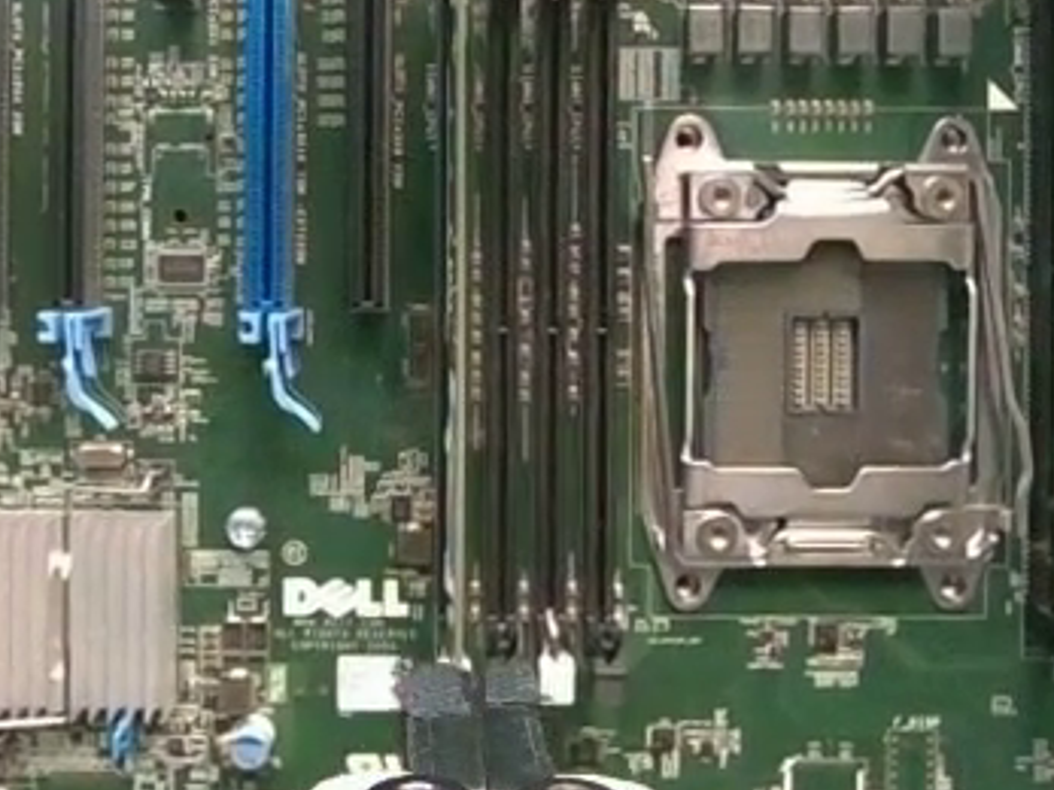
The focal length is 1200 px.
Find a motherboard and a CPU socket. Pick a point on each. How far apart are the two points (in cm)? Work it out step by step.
Motherboard: pixel (557, 165), depth ~ 25.5 cm
CPU socket: pixel (815, 369), depth ~ 25.4 cm
Difference across the image ~ 7.0 cm
Depth difference = 25.5 - 25.4 = 0.1 cm
Total distance = sqrt(difference across the image**2 + depth difference**2) = sqrt(7.0**2 + 0.1**2) = 7.0 cm
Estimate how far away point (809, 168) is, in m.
0.253
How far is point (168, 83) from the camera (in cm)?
25.8
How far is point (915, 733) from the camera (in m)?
0.255
